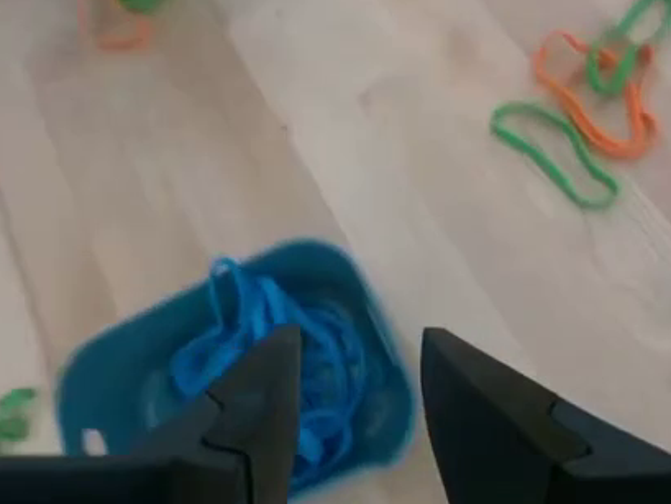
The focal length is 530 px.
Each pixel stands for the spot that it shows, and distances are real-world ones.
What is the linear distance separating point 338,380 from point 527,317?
0.324 ft

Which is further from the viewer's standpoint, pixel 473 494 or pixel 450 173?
pixel 450 173

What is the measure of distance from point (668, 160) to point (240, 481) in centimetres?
29.2

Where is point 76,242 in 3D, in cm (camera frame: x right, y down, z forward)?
(-16.5, -0.6, 33.0)

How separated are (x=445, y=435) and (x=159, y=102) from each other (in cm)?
31.6

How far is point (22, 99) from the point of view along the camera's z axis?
1.215 ft

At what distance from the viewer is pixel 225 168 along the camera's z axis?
32.3 cm

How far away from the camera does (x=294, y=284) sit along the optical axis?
259mm

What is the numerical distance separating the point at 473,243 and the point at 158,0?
10.87 inches

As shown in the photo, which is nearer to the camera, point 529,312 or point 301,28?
point 529,312

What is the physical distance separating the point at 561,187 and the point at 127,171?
25.8 centimetres

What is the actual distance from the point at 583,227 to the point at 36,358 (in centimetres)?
31.9

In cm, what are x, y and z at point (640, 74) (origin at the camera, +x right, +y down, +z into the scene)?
(16.2, -9.4, 28.7)

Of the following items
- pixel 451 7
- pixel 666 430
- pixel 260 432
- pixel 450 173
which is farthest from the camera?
pixel 451 7

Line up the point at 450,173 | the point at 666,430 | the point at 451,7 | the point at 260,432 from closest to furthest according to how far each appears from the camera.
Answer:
the point at 260,432 → the point at 666,430 → the point at 450,173 → the point at 451,7

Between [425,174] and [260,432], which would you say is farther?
[425,174]

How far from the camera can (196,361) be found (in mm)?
262

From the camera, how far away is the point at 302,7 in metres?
0.343

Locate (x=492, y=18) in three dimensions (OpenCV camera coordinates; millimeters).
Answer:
(92, -136, 314)

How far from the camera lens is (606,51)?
0.295m

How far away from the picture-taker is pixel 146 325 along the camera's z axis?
0.817ft

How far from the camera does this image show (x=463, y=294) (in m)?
0.277

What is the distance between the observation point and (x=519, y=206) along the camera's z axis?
28.3cm
